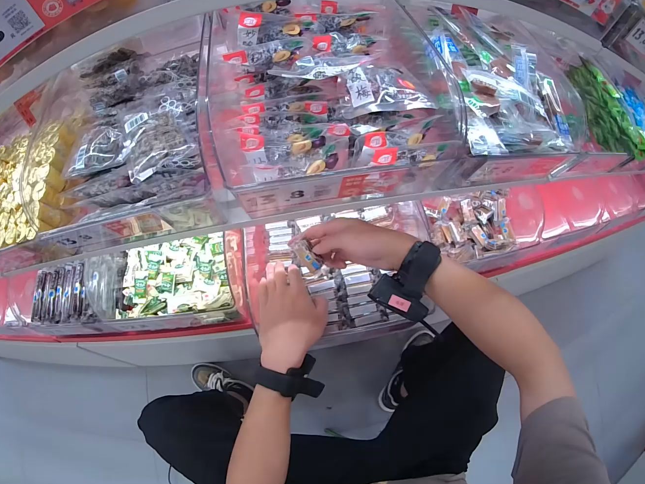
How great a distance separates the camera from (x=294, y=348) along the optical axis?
330 millimetres

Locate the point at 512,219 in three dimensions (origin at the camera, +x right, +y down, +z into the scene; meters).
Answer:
(0.386, -0.045, 0.521)

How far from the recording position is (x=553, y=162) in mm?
331

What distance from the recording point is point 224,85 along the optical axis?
32.5cm

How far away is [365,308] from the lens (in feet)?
1.398

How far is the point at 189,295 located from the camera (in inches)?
18.29

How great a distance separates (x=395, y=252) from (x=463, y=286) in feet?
0.286

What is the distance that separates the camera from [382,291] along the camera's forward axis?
337 millimetres

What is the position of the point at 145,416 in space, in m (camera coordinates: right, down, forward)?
(-0.280, 0.284, 0.363)

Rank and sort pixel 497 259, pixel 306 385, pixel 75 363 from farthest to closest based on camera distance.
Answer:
pixel 75 363
pixel 497 259
pixel 306 385

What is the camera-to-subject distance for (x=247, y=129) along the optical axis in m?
0.294

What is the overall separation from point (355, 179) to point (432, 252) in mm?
116

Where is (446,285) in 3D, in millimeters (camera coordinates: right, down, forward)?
(136, 47, 308)

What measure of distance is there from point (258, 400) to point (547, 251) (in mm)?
594

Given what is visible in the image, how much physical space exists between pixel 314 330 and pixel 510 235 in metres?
0.419

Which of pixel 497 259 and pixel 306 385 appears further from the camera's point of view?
pixel 497 259

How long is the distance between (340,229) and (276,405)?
21.9 centimetres

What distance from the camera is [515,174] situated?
35.1 centimetres

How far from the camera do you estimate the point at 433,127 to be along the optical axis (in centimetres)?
36.1

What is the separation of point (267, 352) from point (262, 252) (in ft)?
0.682

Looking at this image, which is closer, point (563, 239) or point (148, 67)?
point (148, 67)

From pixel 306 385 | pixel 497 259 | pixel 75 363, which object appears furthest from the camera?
pixel 75 363
